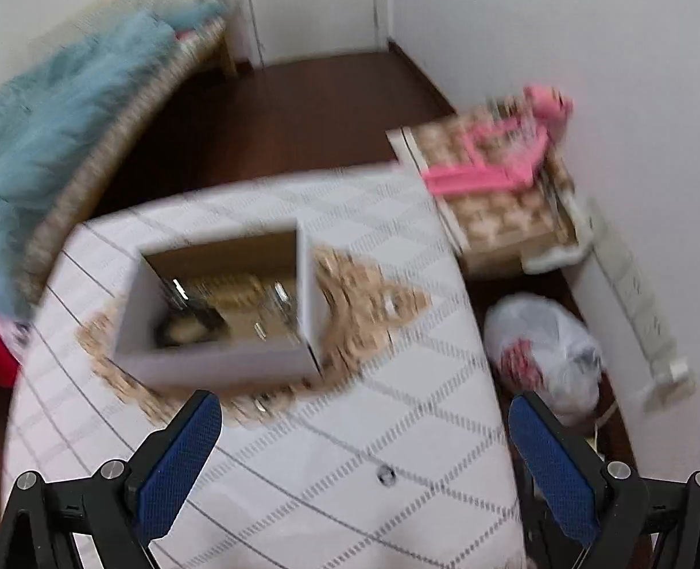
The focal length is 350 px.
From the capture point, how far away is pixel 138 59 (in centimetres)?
82.3

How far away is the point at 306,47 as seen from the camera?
2026 millimetres

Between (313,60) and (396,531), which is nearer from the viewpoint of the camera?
(396,531)

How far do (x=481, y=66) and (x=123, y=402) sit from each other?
127.1cm

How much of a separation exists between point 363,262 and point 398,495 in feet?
0.76

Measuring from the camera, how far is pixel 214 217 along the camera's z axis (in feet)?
1.44

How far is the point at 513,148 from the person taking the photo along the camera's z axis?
716 mm

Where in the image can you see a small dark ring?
[386, 473]

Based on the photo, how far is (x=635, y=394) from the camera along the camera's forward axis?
512 mm

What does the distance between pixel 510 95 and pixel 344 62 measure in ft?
4.95

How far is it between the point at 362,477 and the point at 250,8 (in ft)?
8.23

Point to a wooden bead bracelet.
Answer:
(229, 288)

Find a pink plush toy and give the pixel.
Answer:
(482,180)

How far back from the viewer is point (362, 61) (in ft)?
6.42

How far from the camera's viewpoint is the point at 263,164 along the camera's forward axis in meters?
1.29

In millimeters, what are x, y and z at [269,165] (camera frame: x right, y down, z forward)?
(-312, -455, 1282)

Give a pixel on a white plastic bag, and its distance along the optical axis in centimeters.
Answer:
[545, 351], 56.6 centimeters

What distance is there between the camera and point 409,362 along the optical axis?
0.993 feet

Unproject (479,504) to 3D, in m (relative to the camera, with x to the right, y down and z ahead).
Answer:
(0.100, 0.171, 0.223)

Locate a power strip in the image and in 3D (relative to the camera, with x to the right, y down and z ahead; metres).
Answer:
[637,305], at (0.542, 0.036, 0.506)

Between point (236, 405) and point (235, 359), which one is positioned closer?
point (235, 359)

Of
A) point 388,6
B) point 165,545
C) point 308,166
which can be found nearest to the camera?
point 165,545
